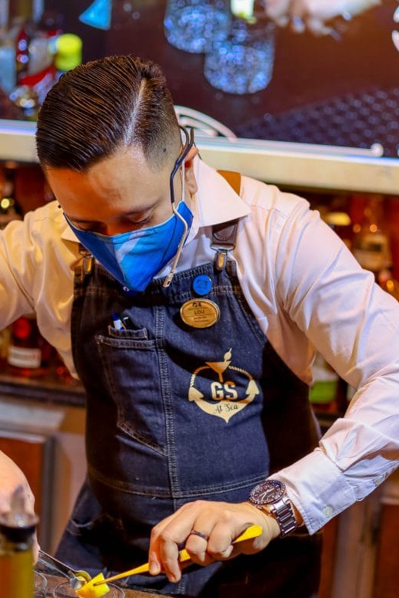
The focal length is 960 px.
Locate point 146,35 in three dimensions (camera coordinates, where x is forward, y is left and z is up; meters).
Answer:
(2.69, 0.15, 0.74)

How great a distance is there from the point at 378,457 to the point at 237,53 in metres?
1.48

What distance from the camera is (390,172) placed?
2.57 metres

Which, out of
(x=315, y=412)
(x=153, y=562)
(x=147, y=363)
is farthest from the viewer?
(x=315, y=412)

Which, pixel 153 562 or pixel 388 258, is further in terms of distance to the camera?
pixel 388 258

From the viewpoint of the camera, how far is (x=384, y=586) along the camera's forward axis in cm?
249

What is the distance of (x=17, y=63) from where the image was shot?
2829 millimetres

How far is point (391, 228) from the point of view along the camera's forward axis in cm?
283

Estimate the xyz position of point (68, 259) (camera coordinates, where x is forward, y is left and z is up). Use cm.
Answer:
(177, 24, 7)

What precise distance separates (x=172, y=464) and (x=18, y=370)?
1.10m

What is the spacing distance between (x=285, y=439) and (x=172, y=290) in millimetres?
353

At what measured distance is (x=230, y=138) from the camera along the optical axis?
8.79 ft

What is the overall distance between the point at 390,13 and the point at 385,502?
50.3 inches

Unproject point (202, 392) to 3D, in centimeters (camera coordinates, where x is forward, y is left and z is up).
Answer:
(173, -1, -17)

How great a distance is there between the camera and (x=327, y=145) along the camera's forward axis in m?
2.60

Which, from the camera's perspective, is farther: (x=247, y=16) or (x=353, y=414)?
(x=247, y=16)

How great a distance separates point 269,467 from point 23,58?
1.60 m

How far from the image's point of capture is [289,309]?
5.50ft

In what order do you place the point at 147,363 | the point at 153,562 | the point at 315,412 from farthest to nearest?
the point at 315,412 > the point at 147,363 > the point at 153,562

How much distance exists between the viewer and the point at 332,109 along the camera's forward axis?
258 centimetres

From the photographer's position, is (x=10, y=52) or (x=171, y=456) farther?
(x=10, y=52)

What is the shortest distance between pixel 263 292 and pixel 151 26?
127cm

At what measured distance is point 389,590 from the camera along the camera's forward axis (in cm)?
249
